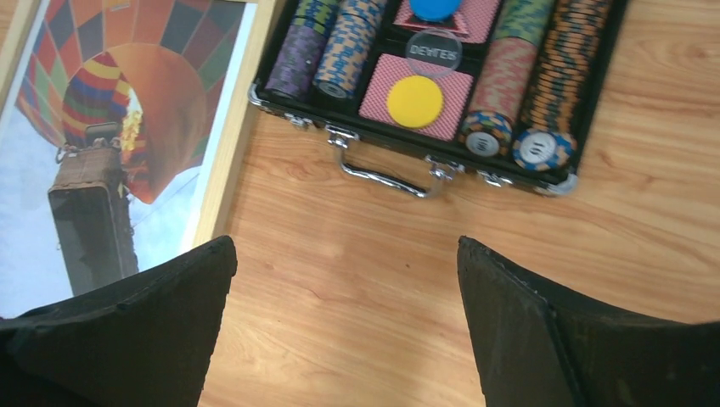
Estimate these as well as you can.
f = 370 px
**Question:** Give me the range from the camera to point (231, 377). In millimeters, please. Digits only.
**Answer:** 346

**Question:** Please give distance of point (272, 351) from point (534, 261). In millimeters, please. Digits only.
**Answer:** 253

**Question:** What distance separates point (318, 136) from the camera (millimeters)? Digits only.
**Answer:** 369

**Question:** Taking 200 mm as the threshold, is point (430, 142) beyond it from the camera?
**Answer:** yes

